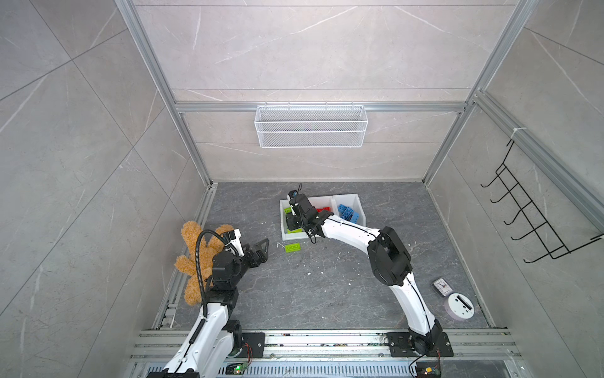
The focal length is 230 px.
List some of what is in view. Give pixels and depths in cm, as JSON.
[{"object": "green lego brick", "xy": [296, 247], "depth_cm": 97.8}]
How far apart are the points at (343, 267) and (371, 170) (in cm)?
56.2
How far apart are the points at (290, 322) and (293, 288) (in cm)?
11.6
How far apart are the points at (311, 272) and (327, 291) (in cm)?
9.5
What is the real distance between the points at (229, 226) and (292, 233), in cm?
27.0
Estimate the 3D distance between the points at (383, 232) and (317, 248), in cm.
43.6
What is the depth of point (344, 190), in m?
1.20
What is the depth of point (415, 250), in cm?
97.9
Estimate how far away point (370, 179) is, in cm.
127.7
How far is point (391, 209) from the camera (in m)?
1.12
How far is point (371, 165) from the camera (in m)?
1.20
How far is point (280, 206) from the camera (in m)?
1.03
